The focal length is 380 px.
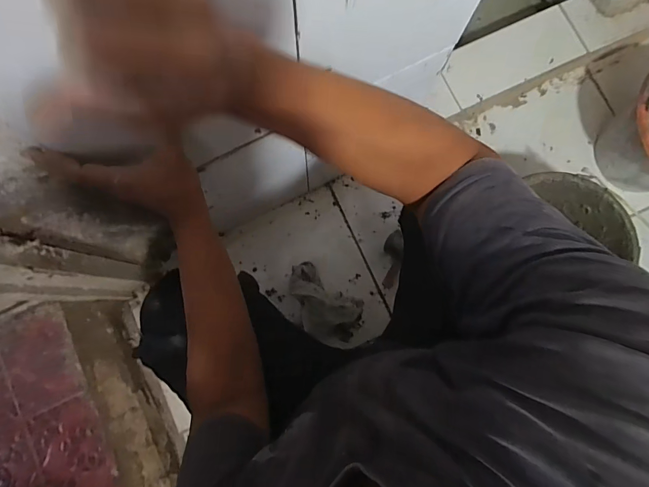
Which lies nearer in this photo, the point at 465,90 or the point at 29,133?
the point at 29,133

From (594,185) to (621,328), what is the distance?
64.4 cm

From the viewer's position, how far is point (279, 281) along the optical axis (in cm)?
85.0

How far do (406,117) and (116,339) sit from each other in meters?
0.75

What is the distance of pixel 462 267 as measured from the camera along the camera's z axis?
27.7 centimetres

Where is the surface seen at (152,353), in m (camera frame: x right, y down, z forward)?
(-0.220, 0.141, 0.484)

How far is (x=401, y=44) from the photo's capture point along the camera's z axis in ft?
1.64

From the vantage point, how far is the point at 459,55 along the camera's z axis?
89.7cm

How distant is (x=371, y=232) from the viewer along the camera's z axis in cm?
86.1

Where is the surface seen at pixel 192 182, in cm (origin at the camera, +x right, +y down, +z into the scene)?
(-14.1, -6.5, 40.1)

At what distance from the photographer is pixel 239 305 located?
0.44m

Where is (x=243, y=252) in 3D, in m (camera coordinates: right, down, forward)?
(-0.184, 0.021, 0.855)

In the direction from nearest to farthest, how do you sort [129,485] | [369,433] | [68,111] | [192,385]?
[68,111] < [369,433] < [192,385] < [129,485]

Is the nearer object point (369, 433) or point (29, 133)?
point (369, 433)

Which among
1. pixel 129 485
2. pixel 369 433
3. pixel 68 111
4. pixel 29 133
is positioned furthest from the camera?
pixel 129 485

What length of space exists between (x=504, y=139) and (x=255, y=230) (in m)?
0.64

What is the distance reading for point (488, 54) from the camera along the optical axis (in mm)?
906

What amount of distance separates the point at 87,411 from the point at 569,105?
129.0 cm

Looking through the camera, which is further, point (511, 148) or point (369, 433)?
point (511, 148)

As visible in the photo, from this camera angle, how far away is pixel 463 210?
28.6 cm

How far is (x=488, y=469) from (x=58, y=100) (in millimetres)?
253

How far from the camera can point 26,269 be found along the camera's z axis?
48.0 cm

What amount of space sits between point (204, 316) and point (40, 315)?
597 mm
